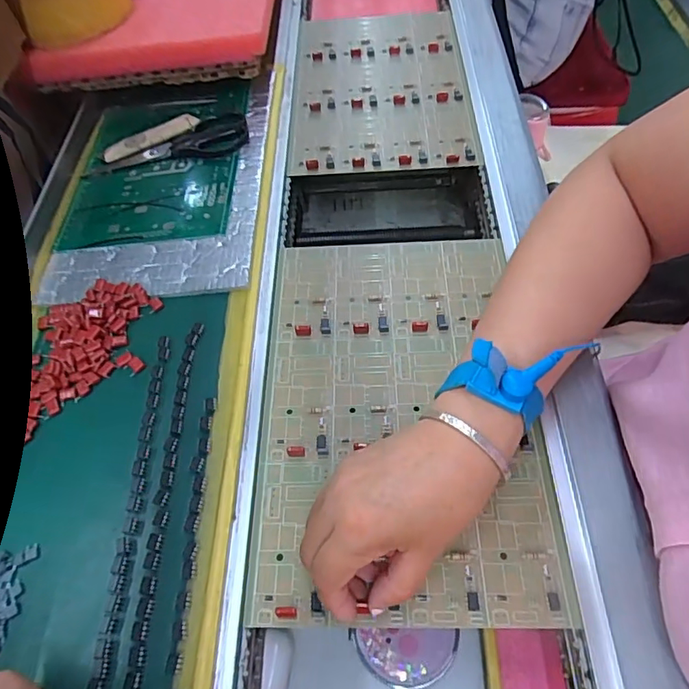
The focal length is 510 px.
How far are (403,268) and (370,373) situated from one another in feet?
0.334

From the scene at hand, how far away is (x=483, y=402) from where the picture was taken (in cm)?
27.1

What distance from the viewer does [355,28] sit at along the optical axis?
2.016 feet

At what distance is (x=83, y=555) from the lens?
0.308m

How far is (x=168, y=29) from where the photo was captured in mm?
496

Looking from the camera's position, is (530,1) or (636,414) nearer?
(636,414)

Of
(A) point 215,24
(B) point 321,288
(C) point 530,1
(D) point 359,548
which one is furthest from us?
(C) point 530,1

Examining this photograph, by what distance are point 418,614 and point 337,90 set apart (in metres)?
0.514

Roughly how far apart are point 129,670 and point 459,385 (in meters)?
0.231

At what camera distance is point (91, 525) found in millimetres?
318

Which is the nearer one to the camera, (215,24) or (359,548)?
(359,548)

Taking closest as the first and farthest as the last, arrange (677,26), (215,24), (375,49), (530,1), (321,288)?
(321,288) → (215,24) → (375,49) → (530,1) → (677,26)

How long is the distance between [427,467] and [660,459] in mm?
124

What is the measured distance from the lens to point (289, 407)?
36.0 centimetres

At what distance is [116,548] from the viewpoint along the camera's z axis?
0.301 metres

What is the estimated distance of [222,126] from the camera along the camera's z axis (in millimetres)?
498

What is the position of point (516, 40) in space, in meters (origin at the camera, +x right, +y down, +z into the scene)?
(0.312, -0.550, 0.920)

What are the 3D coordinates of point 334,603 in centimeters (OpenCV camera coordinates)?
(-0.5, 13.5, 26.6)

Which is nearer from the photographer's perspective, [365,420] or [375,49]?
[365,420]

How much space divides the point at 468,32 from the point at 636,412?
20.19 inches

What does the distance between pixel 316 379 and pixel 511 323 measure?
0.474 ft

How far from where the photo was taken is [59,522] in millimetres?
321

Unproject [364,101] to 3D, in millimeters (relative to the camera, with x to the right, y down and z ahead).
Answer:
(21, -261, 546)
